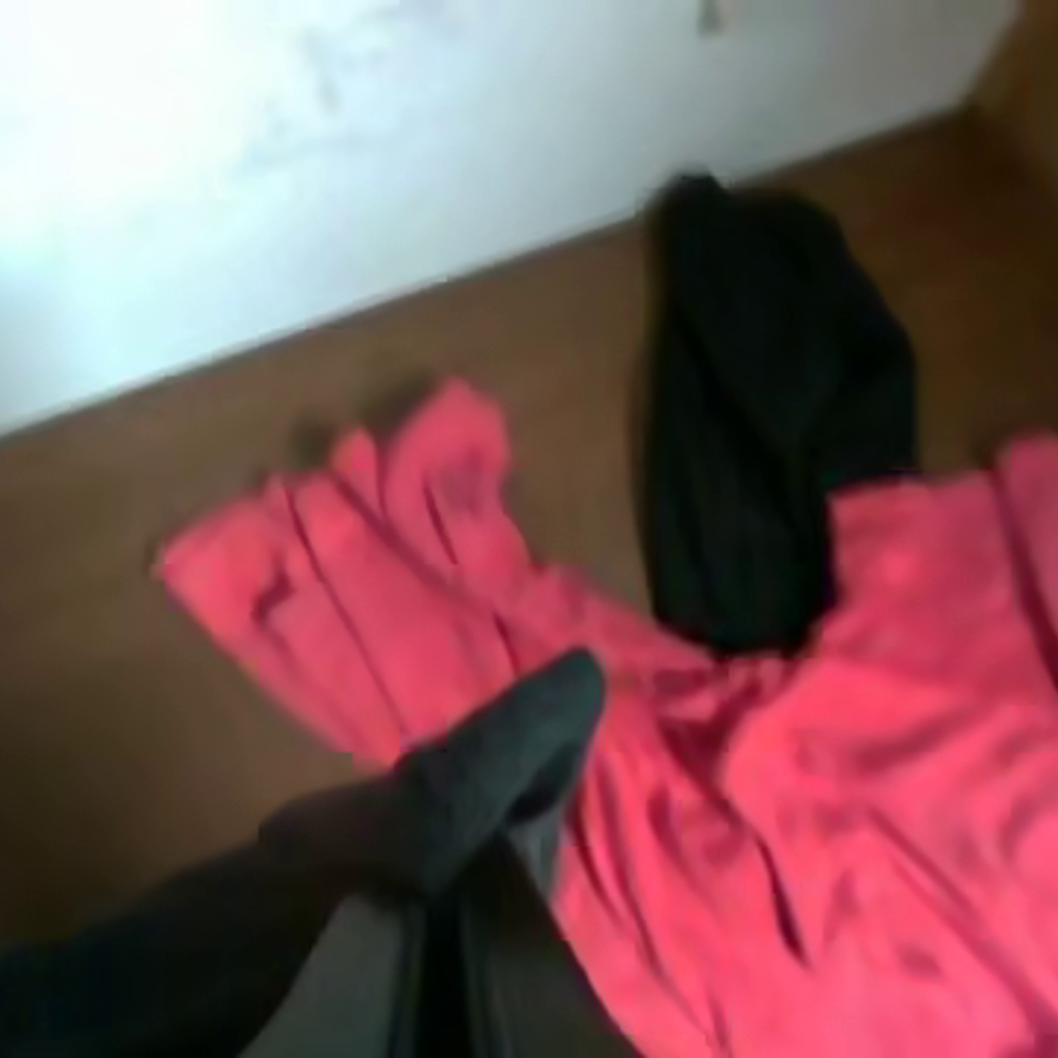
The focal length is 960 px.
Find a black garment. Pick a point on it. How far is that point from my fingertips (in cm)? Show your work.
Where the fingertips would meet: at (436, 876), depth ≈ 9.5 cm
Black garment: at (771, 412), depth ≈ 49.9 cm
Ahead = object depth - fingertip depth = 49.9 - 9.5 = 40.4 cm
Right of the fingertips ≈ 17.5 cm
Down from the fingertips ≈ -9.4 cm
Total distance = sqrt(ahead^2 + right^2 + down^2) = sqrt(40.4^2 + 17.5^2 + (-9.4)^2) = 45.0 cm
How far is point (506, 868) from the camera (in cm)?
8.0
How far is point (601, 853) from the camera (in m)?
0.431
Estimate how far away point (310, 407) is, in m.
0.543
